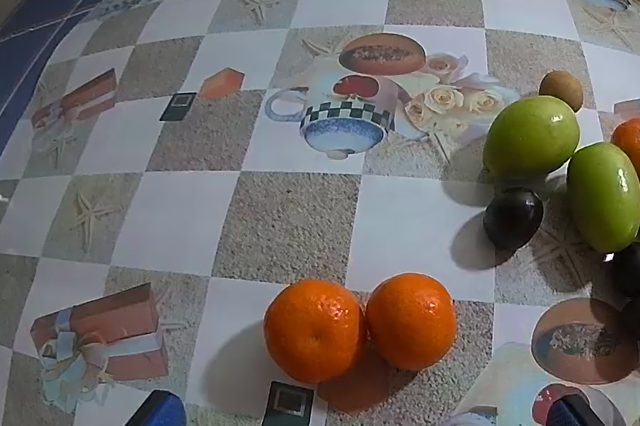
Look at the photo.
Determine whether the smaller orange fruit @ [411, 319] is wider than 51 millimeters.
no
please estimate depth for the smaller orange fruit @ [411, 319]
approx. 15.5 centimeters
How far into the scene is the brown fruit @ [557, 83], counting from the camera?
approx. 20.4 centimeters
